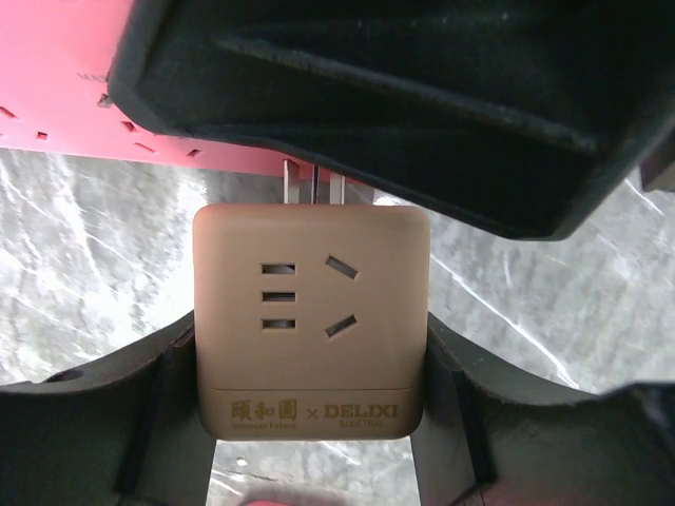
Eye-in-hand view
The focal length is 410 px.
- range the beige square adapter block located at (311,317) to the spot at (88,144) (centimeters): 8.9
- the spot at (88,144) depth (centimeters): 12.4
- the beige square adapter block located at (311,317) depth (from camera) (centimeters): 9.6
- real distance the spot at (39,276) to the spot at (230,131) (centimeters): 13.2
